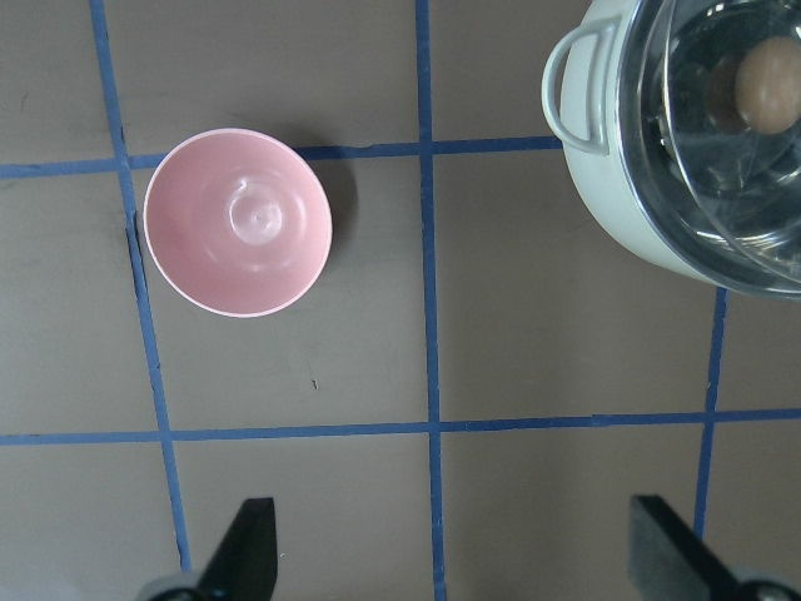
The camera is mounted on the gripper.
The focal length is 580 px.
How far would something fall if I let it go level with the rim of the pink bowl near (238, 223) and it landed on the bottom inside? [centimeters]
4.5
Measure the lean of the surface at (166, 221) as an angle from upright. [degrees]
31
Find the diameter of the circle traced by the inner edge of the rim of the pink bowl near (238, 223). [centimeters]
12.4
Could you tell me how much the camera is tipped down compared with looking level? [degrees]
75
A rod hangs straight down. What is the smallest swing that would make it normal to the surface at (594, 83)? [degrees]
74
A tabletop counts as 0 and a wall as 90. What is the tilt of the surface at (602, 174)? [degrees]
86
